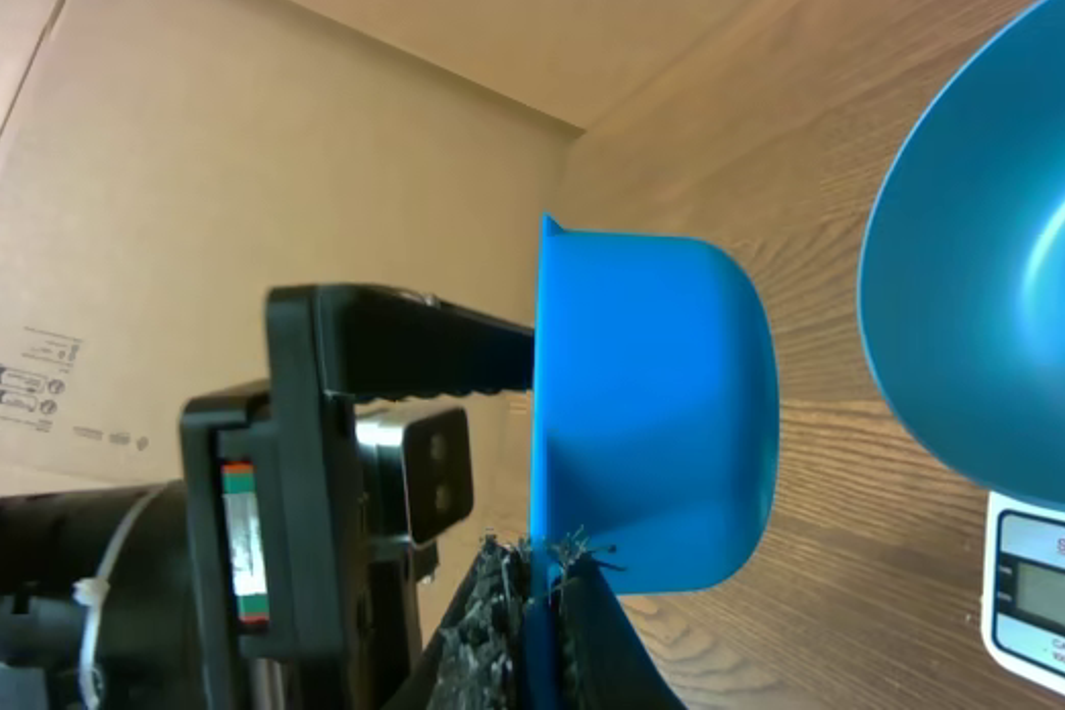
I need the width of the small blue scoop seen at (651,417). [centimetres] around 4.2 cm
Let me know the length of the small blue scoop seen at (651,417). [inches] around 2.5 in
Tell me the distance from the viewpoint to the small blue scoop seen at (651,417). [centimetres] around 10.7 cm
